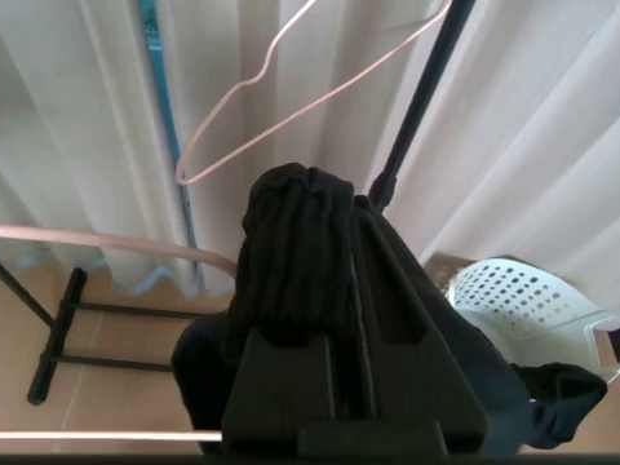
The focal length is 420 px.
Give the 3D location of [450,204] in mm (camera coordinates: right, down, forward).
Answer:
(305, -61, 929)

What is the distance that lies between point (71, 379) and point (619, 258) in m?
1.518

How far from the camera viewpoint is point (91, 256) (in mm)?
1308

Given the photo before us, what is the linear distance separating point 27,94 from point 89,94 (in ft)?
0.426

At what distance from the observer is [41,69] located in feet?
2.190

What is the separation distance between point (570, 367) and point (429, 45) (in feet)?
2.941

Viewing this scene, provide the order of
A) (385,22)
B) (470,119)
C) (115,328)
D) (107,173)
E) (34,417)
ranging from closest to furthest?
(385,22), (470,119), (107,173), (34,417), (115,328)

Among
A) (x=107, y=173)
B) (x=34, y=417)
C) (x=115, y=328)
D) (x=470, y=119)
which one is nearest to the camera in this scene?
(x=470, y=119)

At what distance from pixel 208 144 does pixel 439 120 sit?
0.442 metres

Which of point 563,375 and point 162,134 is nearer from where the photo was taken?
point 162,134

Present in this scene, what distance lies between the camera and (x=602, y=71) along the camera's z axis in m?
0.647

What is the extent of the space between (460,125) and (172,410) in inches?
40.89

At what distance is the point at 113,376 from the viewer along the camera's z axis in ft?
3.913

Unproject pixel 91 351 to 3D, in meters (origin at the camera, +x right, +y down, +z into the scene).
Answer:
(-0.655, 0.357, 1.224)

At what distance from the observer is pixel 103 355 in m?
1.222

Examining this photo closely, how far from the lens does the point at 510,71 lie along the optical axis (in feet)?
2.133

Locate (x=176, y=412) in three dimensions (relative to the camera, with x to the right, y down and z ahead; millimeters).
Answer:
(-378, 508, 1165)

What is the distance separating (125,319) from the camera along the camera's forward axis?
1.290m

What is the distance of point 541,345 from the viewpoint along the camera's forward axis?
4.181 ft

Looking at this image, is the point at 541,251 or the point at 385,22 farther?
the point at 541,251

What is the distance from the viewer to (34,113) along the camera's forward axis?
798 millimetres

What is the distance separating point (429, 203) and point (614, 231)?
445 millimetres

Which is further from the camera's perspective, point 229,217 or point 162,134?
point 229,217
